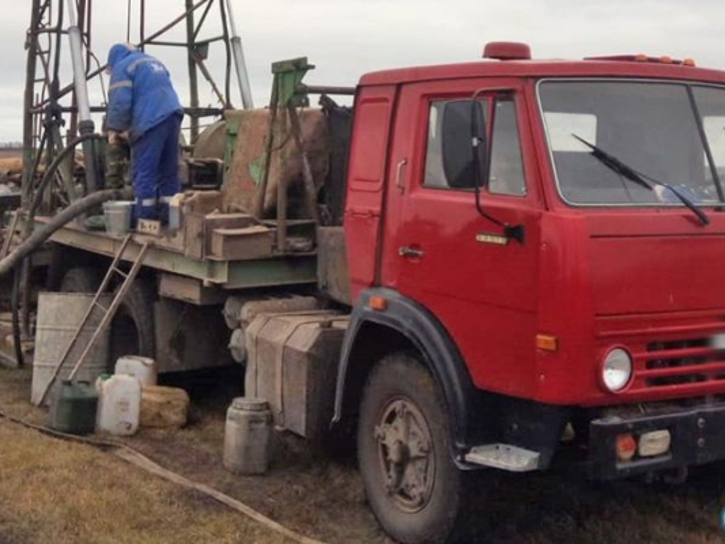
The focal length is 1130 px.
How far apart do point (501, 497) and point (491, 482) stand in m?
1.07

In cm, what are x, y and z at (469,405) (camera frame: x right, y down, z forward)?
(49, 61, 516)

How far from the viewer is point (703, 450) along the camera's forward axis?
485 cm

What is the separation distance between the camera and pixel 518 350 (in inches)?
193

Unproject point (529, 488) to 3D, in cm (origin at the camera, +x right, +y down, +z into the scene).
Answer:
(96, 124, 655)

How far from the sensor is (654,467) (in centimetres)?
481

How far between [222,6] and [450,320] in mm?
6607

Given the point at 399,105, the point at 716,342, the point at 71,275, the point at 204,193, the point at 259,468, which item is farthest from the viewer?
the point at 71,275

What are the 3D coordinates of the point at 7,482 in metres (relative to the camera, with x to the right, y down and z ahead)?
(-2.08, 1.23, 6.54)

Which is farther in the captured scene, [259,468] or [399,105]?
[259,468]

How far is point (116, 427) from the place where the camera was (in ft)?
25.7

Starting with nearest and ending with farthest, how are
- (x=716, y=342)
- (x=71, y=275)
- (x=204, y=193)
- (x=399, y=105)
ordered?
(x=716, y=342) < (x=399, y=105) < (x=204, y=193) < (x=71, y=275)

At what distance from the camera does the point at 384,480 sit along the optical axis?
5854mm

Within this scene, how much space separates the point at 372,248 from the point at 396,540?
4.94 feet

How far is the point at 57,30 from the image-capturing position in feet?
33.9

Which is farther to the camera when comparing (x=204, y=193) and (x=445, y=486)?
(x=204, y=193)

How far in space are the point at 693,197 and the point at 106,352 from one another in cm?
522

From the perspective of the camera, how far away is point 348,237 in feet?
20.3

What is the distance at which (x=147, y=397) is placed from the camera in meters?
7.99

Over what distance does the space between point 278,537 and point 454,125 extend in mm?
2262

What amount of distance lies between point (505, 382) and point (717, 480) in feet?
5.94

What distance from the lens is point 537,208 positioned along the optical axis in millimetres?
4866

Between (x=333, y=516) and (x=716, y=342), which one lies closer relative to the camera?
(x=716, y=342)
